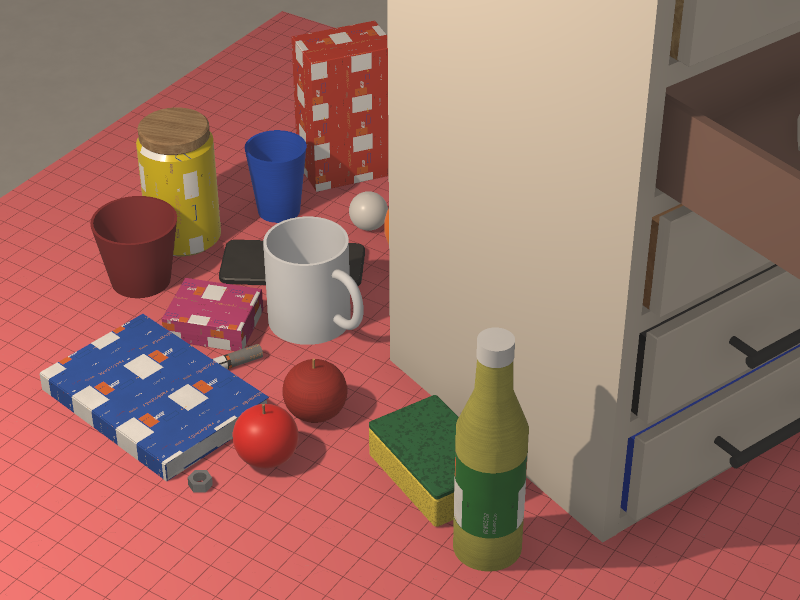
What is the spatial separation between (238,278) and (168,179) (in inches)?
4.96

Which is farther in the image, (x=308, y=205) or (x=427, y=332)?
(x=308, y=205)

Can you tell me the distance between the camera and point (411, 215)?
4.970 feet

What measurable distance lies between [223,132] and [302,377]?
0.535 m

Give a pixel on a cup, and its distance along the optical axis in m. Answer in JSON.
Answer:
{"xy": [276, 173], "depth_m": 1.795}

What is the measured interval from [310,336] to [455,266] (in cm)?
23.9

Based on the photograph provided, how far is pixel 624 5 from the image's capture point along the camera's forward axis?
45.92 inches

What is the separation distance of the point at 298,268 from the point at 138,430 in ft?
0.727

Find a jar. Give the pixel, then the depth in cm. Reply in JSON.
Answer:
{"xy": [181, 174], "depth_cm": 172.4}

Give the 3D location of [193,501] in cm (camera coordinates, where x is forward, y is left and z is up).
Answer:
(149.6, 18.5, -18.1)

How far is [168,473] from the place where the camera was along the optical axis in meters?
1.517

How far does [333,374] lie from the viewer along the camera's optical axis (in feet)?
5.106

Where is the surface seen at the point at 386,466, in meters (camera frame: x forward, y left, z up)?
(1.517, 0.012, -0.152)

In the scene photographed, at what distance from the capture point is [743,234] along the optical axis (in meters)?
1.197

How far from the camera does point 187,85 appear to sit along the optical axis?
208.3 centimetres

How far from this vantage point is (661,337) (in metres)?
1.328

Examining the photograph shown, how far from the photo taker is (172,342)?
1.643 metres

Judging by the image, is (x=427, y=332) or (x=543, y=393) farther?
(x=427, y=332)

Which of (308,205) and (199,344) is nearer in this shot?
(199,344)
